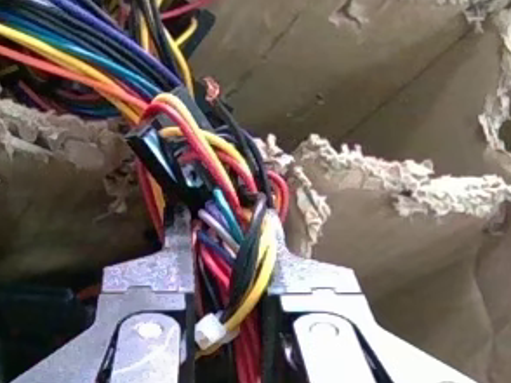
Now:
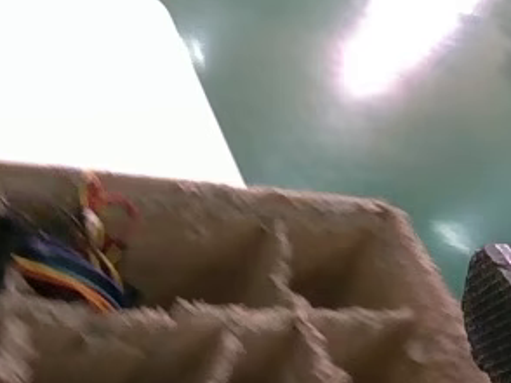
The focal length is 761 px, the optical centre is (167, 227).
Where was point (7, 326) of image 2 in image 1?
out of view
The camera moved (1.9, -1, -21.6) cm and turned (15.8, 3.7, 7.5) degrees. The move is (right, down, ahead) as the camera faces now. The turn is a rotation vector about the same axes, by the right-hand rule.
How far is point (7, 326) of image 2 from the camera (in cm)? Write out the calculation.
Same point in image 1: out of view, so can't triangulate
Depth ≈ 37.6 cm
